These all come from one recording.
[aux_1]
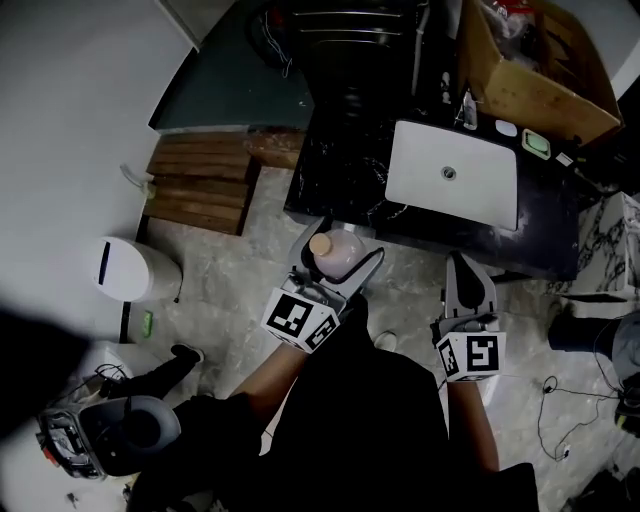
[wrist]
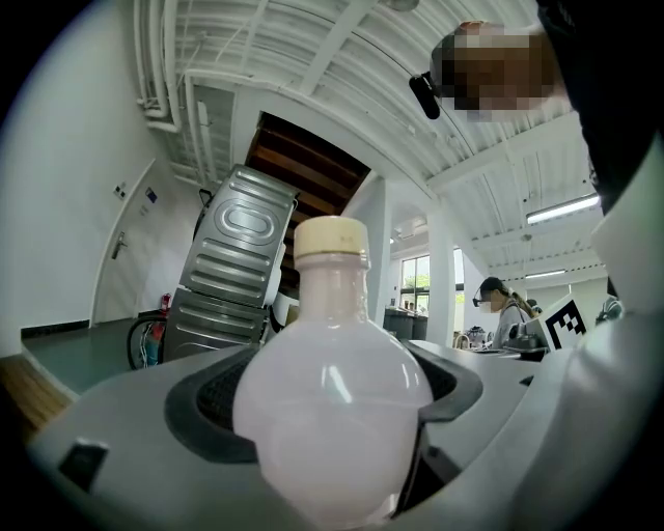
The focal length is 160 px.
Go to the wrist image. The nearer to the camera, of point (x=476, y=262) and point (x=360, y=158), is point (x=360, y=158).
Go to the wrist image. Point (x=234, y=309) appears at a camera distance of 0.73 m.
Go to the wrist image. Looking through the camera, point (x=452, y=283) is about 1.48 m away.
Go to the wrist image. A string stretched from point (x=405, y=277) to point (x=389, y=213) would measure 3.95 m.
